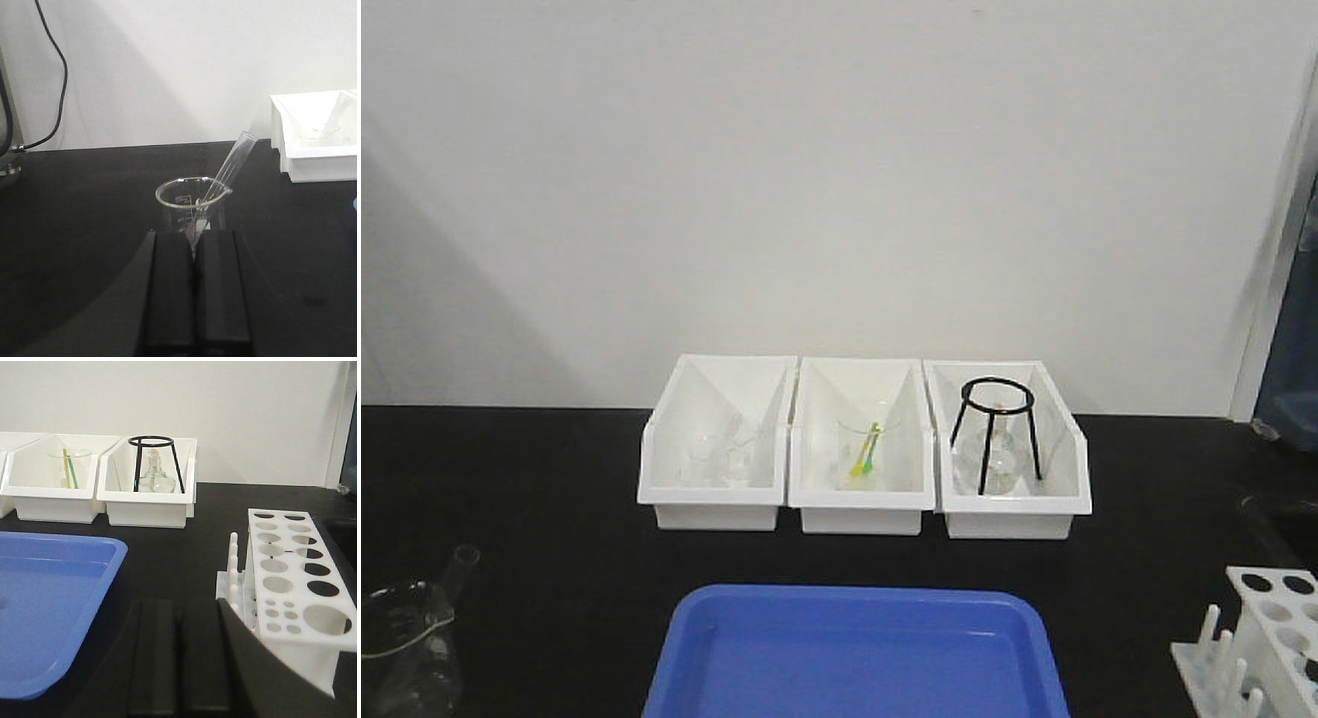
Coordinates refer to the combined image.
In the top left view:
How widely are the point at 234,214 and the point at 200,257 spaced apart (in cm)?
45.0

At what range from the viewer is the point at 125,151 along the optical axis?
87.4 centimetres

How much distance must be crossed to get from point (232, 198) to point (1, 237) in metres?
0.350

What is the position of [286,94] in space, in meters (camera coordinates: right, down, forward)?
(0.245, -0.191, 0.817)

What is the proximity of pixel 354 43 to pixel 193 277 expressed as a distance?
32.37 inches

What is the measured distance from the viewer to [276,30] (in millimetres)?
768

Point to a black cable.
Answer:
(65, 74)

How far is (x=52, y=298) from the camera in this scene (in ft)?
1.361

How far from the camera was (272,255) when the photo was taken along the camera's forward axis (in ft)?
1.442

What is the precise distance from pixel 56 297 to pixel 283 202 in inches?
13.45

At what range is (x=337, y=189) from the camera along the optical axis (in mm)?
581

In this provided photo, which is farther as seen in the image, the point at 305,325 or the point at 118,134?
the point at 118,134

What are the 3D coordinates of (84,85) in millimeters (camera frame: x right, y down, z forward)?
(-220, -219, 867)

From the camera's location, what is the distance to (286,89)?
81.2 cm

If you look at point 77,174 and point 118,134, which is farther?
point 118,134

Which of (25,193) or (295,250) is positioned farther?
(25,193)

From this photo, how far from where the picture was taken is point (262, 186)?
619 millimetres

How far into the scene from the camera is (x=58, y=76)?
86.5 cm

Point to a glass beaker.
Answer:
[177, 213]
